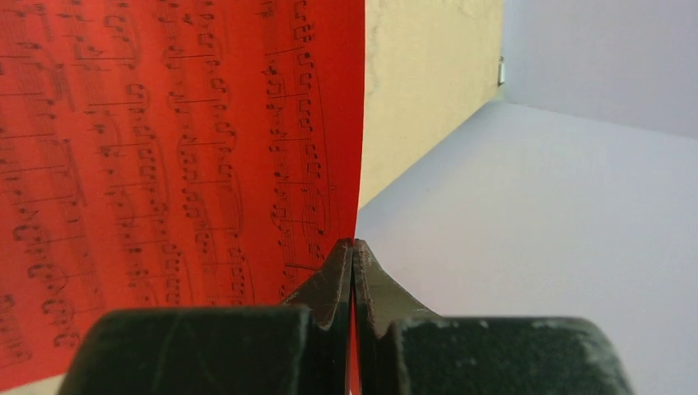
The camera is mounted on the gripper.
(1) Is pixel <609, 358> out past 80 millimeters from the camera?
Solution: nope
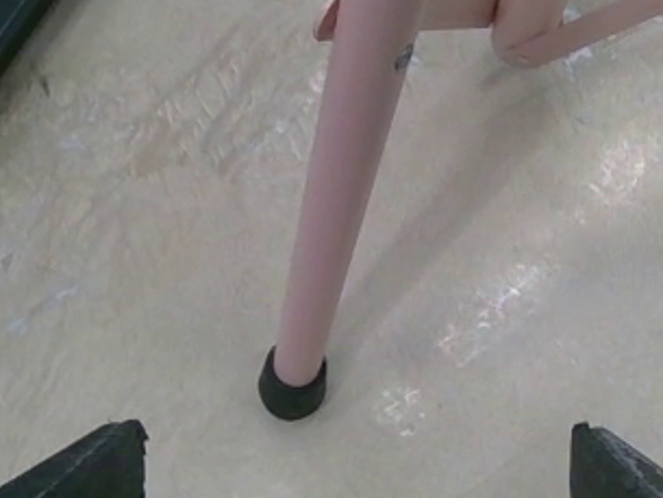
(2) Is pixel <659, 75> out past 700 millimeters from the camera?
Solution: nope
